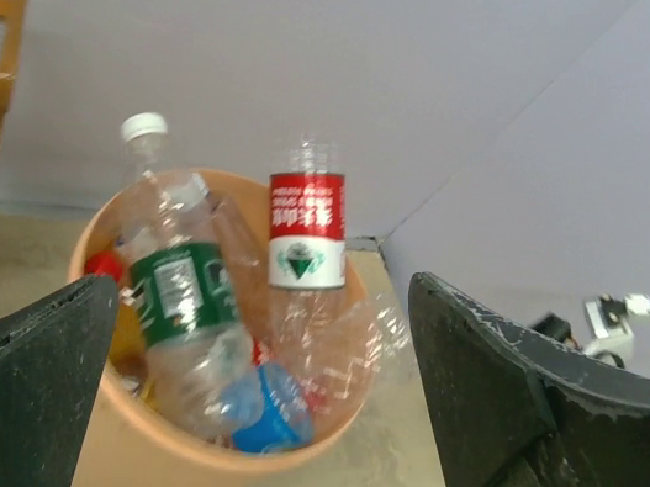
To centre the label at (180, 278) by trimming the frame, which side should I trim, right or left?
right
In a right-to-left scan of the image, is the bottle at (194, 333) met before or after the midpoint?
after
